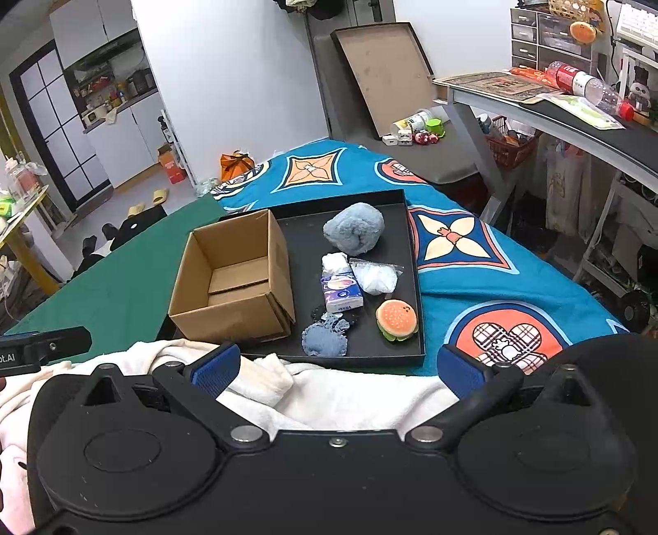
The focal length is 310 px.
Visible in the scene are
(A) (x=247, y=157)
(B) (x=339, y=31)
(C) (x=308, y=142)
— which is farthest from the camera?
(C) (x=308, y=142)

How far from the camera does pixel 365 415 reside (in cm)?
29.4

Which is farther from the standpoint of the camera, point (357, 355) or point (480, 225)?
point (480, 225)

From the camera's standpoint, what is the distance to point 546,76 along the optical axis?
41.0cm

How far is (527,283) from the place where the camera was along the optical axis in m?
0.38

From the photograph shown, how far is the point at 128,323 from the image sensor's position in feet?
1.60

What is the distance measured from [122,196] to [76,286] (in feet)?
6.60

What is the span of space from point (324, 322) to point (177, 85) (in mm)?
1489

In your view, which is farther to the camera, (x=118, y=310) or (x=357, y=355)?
(x=118, y=310)

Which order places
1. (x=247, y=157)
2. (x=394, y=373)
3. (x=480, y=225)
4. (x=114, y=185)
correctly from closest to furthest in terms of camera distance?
(x=394, y=373)
(x=480, y=225)
(x=247, y=157)
(x=114, y=185)

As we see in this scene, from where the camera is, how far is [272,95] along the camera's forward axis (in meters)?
1.47

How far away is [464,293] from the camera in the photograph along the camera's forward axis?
39.1cm

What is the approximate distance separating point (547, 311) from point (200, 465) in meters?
0.43

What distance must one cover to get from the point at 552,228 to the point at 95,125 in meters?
2.97

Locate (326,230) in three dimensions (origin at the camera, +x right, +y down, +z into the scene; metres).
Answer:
(-0.018, -0.064, 0.479)

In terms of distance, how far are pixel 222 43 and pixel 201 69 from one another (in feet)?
0.57

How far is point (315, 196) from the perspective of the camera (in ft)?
2.10

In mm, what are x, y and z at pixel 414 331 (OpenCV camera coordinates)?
(93, 73, 358)

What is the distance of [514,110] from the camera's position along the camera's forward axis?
1.138 ft

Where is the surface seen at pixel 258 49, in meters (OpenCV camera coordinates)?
(-0.415, -1.163, 1.263)

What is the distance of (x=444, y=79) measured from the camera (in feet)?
1.47

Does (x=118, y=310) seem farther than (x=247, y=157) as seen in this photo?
No

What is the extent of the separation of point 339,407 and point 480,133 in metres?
0.56
